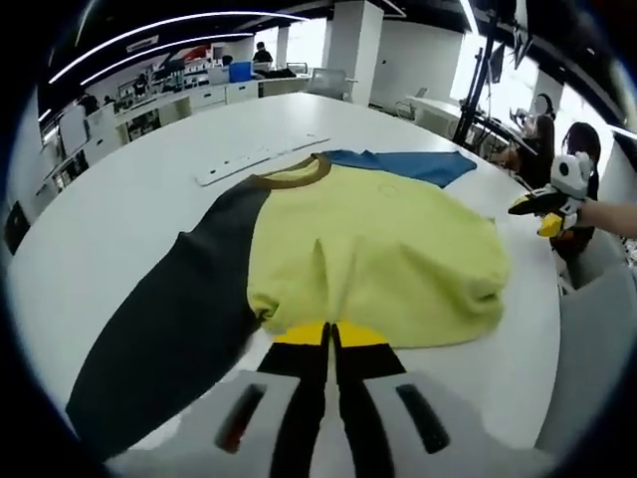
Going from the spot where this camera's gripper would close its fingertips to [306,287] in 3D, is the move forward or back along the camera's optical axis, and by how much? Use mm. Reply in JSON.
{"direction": "forward", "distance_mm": 40}

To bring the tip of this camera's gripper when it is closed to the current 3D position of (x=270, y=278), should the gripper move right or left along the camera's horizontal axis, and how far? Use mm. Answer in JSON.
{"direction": "left", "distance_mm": 47}

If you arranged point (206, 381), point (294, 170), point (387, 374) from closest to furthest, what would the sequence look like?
point (387, 374), point (206, 381), point (294, 170)

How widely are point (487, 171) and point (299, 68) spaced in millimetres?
4527

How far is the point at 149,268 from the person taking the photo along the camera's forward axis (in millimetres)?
162

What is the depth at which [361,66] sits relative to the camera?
3167 mm

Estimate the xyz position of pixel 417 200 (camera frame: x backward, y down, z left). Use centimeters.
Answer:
(-28.4, -4.8, -12.9)

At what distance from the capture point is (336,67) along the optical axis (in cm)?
331.5

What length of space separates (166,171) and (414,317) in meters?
0.444

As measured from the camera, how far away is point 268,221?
223mm

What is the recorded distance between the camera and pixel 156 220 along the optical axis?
0.210 m

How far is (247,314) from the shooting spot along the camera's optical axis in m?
0.145

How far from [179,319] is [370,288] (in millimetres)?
167

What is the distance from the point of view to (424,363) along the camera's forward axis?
0.432 ft

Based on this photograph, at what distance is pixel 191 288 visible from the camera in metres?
0.156

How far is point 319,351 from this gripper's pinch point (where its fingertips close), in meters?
0.046

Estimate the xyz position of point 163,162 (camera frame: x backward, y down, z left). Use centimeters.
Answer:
(-32.2, -15.0, 34.7)

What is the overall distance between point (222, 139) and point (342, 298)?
17.23 inches

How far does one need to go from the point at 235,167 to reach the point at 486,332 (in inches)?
15.88

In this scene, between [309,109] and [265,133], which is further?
[309,109]

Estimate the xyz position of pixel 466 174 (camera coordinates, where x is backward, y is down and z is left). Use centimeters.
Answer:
(-40.8, -14.1, -32.8)

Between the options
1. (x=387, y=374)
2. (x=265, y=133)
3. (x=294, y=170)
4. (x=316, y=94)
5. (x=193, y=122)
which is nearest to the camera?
(x=387, y=374)

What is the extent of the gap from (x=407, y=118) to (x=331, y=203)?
2.930m

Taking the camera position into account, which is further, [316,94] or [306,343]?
[316,94]

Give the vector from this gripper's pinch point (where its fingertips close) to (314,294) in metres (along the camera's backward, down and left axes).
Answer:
(-0.035, -0.004, 0.009)

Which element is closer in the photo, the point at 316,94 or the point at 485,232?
the point at 485,232

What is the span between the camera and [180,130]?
46.7 centimetres
